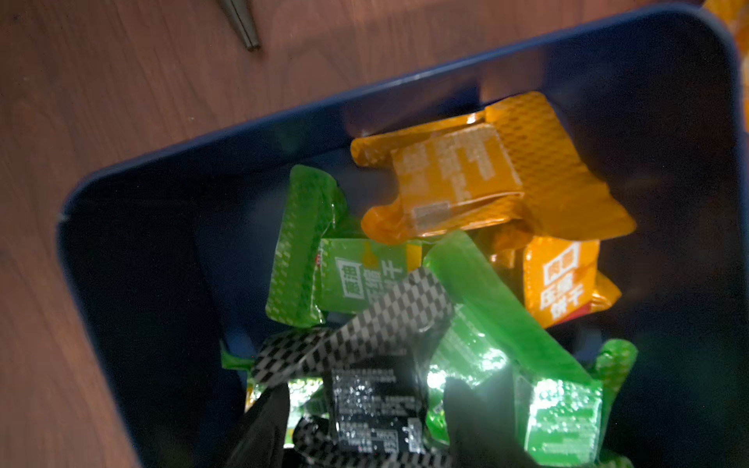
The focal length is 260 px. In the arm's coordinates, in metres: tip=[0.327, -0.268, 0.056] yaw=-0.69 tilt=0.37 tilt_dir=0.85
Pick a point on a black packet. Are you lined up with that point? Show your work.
Black packet: pixel (376, 421)
Spot straight below the gripper: (370, 386)
Offset right in the image ≈ 0.002 m
Offset up in the image ≈ -0.012 m
Image right, in the arm's axes = (cos(yaw), sin(yaw)) = (cos(-0.69), sin(-0.69)) = (0.771, -0.637)
Image up, in the arm's axes = (-sin(yaw), cos(yaw)) = (0.637, 0.771)
Move = offset right × image right + offset up × image up = 0.002 × (0.771, -0.637) + (-0.012) × (0.637, 0.771) = (-0.006, -0.011) m
Target = tip + move = (0.327, -0.268) + (-0.006, -0.011) = (0.321, -0.279) m
Length of the move = √((-0.006)² + (-0.011)²) = 0.013 m
Lined up (within 0.02 m)? 0.013 < 0.02, so yes
